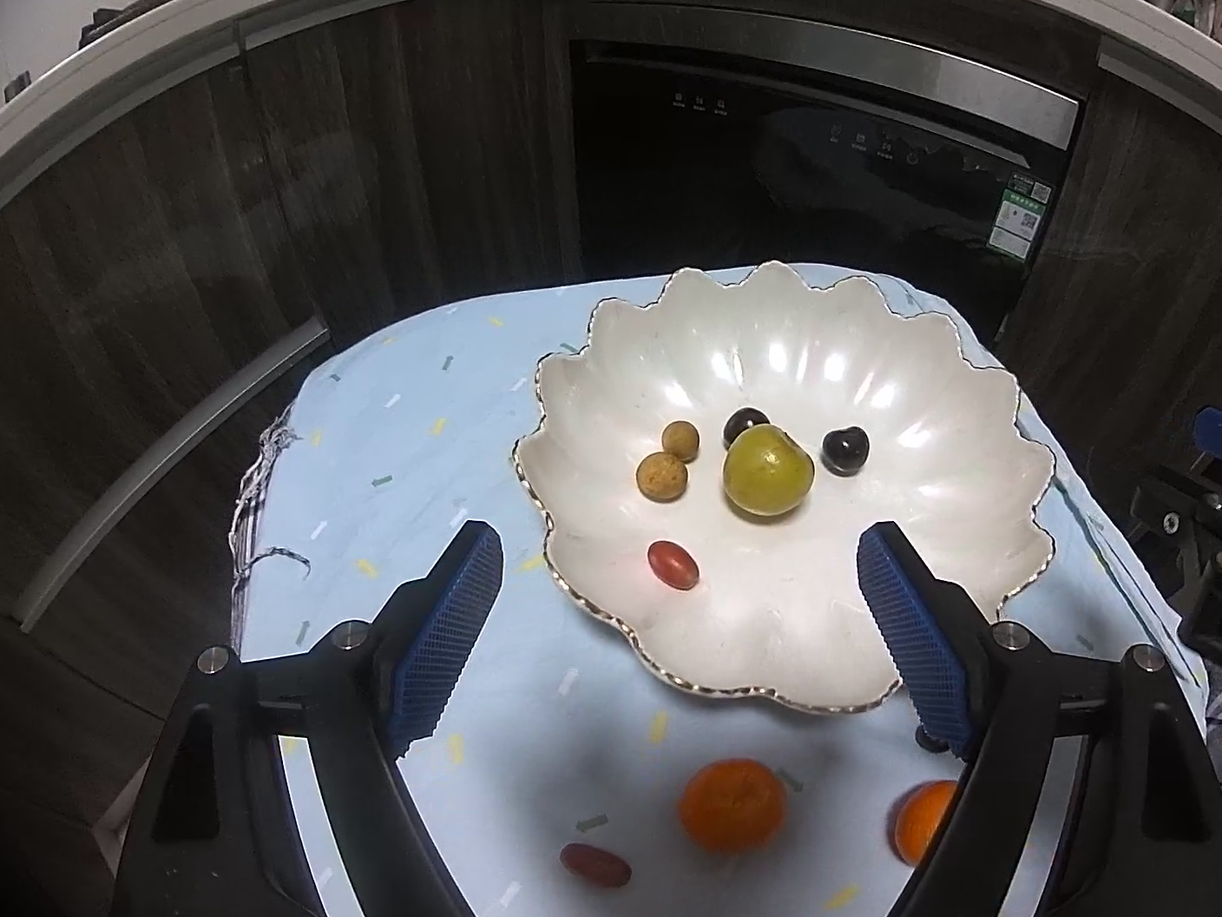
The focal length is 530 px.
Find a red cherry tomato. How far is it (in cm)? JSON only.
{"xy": [673, 564], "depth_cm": 25.2}
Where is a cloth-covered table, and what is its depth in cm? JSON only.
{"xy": [382, 454], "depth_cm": 31.2}
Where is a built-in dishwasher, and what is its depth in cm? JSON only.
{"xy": [817, 161], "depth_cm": 51.1}
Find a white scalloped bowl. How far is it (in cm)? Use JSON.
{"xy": [946, 403], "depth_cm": 31.0}
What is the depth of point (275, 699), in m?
0.053
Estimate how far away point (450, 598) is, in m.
0.083
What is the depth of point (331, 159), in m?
0.432
